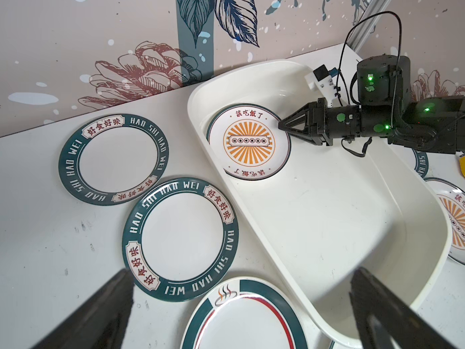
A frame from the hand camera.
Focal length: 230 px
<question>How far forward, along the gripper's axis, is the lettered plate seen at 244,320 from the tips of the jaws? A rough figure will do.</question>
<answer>5 inches</answer>
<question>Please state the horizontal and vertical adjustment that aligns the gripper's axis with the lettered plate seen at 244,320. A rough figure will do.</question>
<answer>right by 0 inches, down by 11 inches</answer>
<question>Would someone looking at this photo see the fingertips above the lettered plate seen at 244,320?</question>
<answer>yes</answer>
